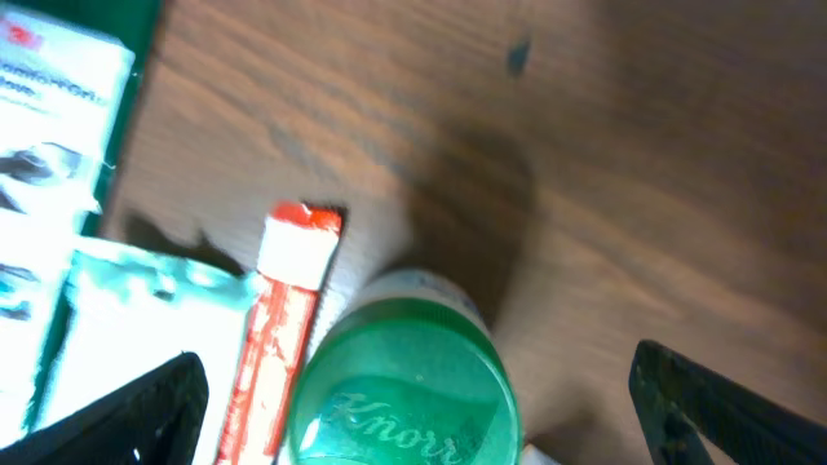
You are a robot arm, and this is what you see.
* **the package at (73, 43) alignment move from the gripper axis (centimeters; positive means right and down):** (-15.2, -7.0)
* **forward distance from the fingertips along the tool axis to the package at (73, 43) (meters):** 0.131
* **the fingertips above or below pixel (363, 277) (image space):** below
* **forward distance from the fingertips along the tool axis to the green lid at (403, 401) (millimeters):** 12
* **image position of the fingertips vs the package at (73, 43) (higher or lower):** lower
